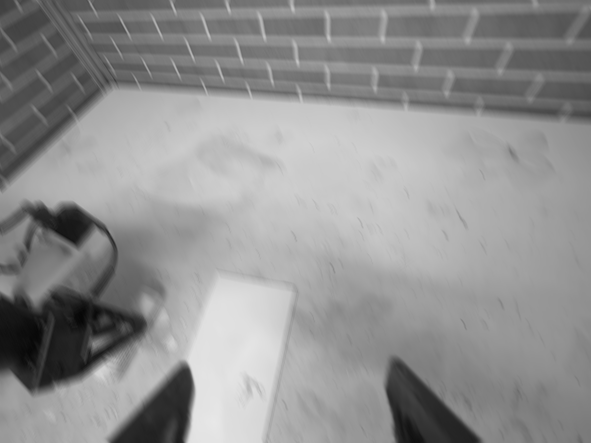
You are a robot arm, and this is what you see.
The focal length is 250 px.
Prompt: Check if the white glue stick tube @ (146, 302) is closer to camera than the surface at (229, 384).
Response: No

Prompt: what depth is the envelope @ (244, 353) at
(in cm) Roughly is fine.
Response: 28

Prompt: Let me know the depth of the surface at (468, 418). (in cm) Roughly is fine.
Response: 23

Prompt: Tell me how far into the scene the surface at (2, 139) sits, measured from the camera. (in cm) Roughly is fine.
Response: 52

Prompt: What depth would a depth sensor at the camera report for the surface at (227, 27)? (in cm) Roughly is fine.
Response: 50

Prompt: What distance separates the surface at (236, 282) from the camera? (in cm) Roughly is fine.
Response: 33

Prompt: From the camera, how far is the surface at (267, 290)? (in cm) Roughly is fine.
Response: 32

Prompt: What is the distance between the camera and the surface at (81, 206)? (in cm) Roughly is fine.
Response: 44

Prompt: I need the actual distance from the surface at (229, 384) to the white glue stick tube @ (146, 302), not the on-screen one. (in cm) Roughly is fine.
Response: 15

